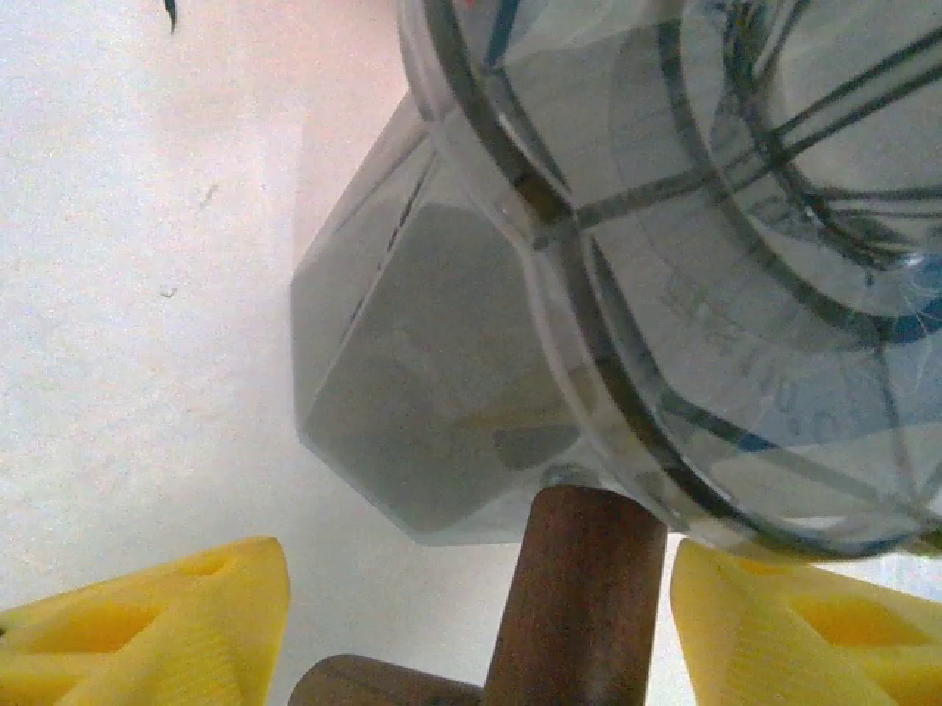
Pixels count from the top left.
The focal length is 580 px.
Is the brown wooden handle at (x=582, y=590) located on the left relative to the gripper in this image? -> no
